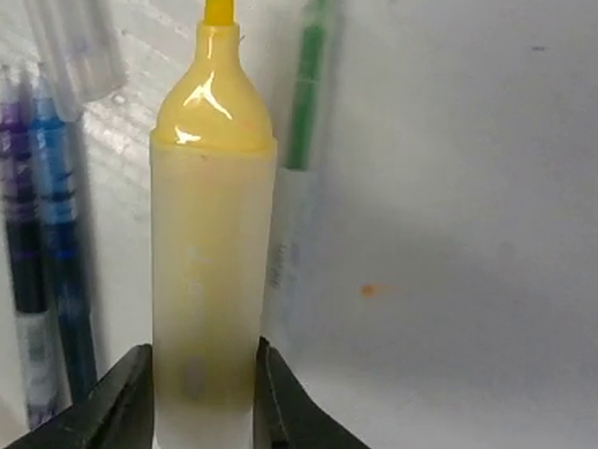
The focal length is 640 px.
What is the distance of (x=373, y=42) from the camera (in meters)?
0.14

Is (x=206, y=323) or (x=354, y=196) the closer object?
(x=206, y=323)

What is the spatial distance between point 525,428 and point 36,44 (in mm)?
160

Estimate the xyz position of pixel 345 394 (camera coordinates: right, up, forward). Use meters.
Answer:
(0.013, -0.048, 0.177)

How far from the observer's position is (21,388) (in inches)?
7.33

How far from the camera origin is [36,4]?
14.4 centimetres

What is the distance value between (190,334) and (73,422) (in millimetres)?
40

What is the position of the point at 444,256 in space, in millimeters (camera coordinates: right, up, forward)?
(35, -8, 160)

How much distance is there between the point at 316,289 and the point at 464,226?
0.128 feet

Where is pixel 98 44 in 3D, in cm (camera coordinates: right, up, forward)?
(-4.6, 4.1, 14.6)

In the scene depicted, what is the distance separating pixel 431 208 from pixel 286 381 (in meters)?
0.06

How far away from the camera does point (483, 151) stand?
15.0cm

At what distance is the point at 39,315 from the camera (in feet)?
0.56

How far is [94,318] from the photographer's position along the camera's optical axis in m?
0.17

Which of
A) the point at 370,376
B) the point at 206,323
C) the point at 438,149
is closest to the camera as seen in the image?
the point at 206,323

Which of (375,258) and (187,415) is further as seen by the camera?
(375,258)

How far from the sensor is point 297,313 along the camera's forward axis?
0.17 meters

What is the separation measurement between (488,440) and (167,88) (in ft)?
0.42

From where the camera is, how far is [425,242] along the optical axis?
0.523ft

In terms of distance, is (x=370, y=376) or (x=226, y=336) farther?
(x=370, y=376)

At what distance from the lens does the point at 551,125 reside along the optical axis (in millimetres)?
147

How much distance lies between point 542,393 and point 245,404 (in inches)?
3.20

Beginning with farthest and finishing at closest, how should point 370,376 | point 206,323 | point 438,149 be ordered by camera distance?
point 370,376
point 438,149
point 206,323
